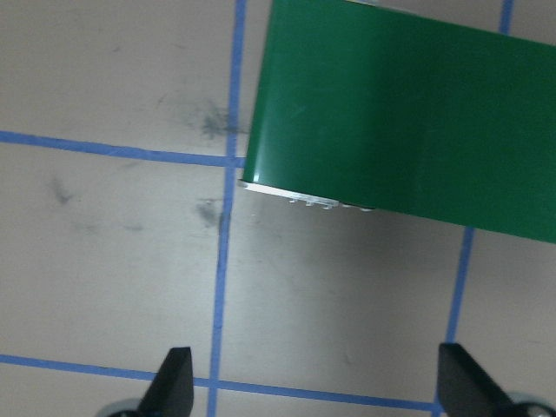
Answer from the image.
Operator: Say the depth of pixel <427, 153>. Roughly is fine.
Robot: 33 centimetres
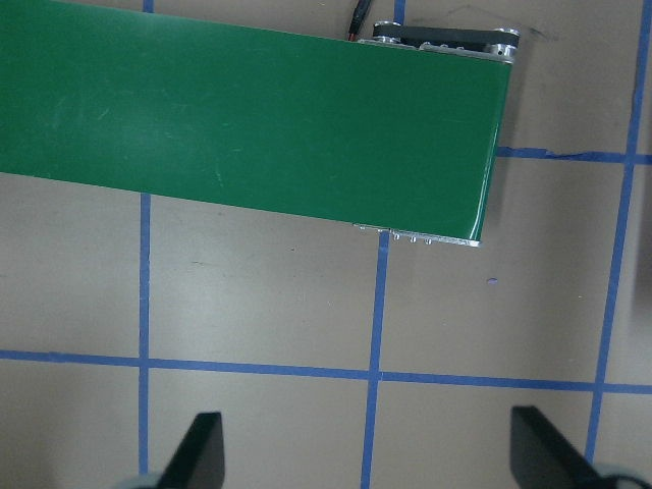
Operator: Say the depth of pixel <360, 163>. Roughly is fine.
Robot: 40 centimetres
